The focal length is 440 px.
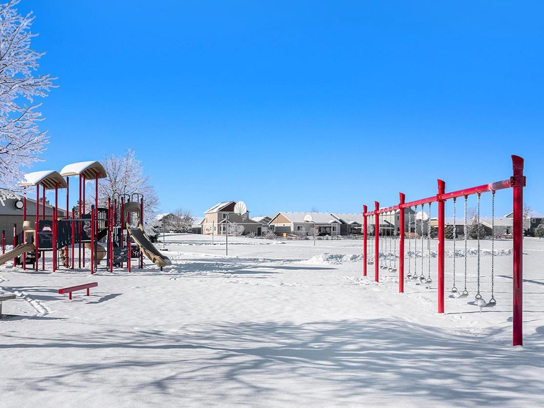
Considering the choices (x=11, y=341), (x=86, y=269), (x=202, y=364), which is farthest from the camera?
(x=86, y=269)

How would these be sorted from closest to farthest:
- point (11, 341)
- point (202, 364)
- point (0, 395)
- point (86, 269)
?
1. point (0, 395)
2. point (202, 364)
3. point (11, 341)
4. point (86, 269)

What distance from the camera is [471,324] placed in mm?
7880

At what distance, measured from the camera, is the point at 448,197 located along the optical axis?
909cm

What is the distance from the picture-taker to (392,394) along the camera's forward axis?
416 cm

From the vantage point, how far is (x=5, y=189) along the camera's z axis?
6.87 m

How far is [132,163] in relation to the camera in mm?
40484

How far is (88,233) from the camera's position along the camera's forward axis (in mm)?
18693

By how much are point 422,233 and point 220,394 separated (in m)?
10.7

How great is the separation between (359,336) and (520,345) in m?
2.05

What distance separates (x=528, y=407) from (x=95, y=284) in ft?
28.5

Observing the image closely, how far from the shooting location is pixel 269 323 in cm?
746

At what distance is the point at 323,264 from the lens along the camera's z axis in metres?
21.6

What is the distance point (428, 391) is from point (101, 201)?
38501mm

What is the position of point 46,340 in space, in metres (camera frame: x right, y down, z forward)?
(-3.18, 1.92, 5.89)

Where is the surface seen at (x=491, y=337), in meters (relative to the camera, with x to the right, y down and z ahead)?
(3.25, 2.01, 6.94)

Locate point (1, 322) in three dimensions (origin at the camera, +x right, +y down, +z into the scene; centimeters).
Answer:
(-459, 201, 703)

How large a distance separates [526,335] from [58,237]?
51.4 feet

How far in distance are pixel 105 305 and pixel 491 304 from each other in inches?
285

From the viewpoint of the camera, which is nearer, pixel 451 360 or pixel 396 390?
pixel 396 390

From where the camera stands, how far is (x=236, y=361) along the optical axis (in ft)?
16.7

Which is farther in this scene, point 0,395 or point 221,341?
point 221,341
